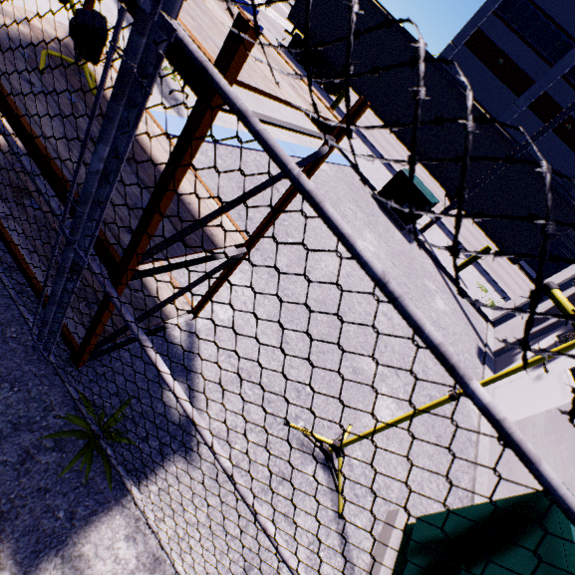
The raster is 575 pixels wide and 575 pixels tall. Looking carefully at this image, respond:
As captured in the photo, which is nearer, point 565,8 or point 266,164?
point 266,164

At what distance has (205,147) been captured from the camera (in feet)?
17.1

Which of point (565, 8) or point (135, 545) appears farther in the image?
point (565, 8)

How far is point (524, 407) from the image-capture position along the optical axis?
209 inches

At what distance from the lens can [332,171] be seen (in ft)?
28.8

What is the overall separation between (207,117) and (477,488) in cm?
520

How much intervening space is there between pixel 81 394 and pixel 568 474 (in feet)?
16.5

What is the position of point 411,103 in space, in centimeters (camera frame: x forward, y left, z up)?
(1338, -522, 776)

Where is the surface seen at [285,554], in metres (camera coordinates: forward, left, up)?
(1.24, 0.01, -1.04)

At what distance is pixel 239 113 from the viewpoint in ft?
2.79

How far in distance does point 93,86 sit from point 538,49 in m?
36.9

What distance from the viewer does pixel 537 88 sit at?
26.2 metres

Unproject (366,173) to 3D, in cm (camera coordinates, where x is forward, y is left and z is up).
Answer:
(1053, -262, 376)

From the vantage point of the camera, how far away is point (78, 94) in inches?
89.9

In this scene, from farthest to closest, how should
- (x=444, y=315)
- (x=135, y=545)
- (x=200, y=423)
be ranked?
(x=444, y=315)
(x=135, y=545)
(x=200, y=423)

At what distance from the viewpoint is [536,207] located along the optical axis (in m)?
12.0

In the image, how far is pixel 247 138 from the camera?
6.41 metres

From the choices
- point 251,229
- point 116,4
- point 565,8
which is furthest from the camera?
point 565,8

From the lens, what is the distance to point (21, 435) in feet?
6.08

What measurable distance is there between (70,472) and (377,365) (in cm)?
204

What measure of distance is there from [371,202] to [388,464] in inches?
296

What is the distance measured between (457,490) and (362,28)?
16841 millimetres

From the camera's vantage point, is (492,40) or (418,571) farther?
(492,40)
